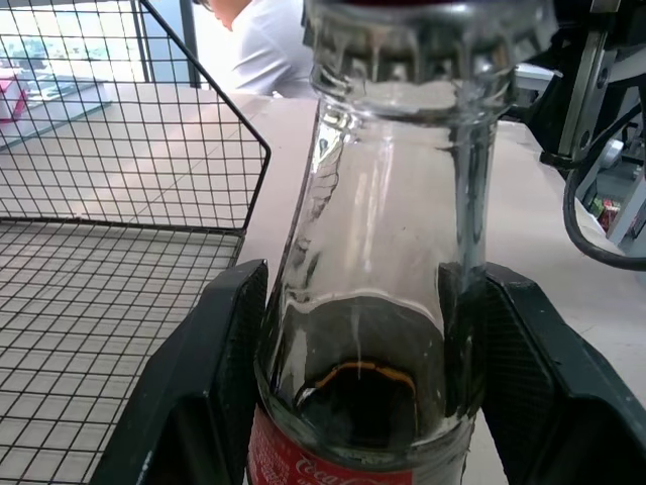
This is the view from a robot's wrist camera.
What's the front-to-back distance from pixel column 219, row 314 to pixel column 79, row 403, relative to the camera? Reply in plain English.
It's 12.0 centimetres deeper.
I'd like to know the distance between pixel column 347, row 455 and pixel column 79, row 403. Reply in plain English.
Approximately 17.6 centimetres.
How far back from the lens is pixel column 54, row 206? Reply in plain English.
The depth is 34.2 centimetres.
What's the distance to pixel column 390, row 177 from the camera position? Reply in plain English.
7.0 centimetres or so.
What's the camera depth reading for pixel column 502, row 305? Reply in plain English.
Roughly 7.3 centimetres.
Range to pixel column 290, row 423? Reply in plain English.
About 7.2 centimetres from the camera.
